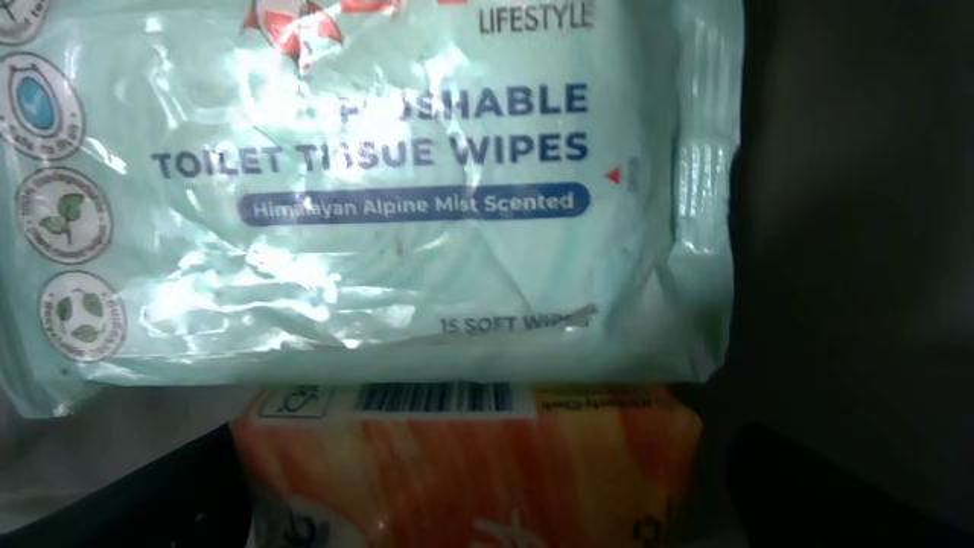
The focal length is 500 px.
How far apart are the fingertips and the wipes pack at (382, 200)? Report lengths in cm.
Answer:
5.3
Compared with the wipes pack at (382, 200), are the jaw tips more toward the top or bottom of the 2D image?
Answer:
bottom
